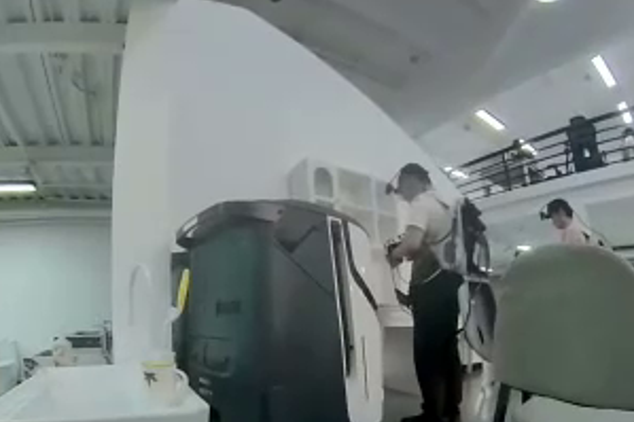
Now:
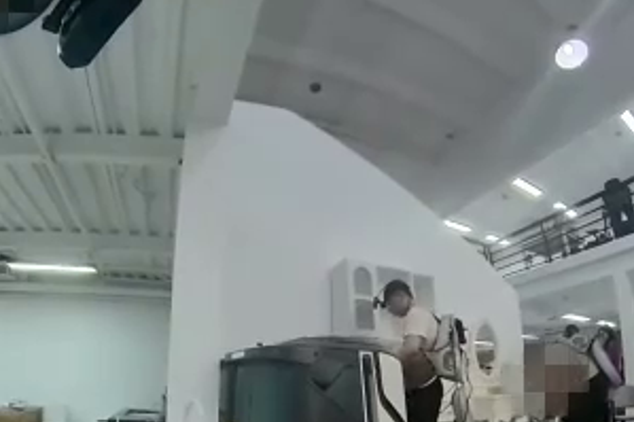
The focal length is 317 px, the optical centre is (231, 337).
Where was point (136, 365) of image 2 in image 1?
[83, 292]
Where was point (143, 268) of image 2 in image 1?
[86, 184]
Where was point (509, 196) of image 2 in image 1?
[471, 127]
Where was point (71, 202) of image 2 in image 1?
[4, 108]
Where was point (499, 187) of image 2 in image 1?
[462, 117]
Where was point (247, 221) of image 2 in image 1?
[198, 116]
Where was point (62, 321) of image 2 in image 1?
[3, 251]
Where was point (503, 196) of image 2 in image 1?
[465, 127]
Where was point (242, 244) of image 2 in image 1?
[194, 140]
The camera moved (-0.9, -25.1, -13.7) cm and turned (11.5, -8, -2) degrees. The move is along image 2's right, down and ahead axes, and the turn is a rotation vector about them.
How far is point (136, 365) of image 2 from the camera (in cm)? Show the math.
Same point in image 1: (83, 292)
Lens distortion: too large to triangulate
Depth ≈ 495.4 cm
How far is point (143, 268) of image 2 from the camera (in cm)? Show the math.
Same point in image 1: (86, 184)
Lens distortion: too large to triangulate
Depth ≈ 456.2 cm
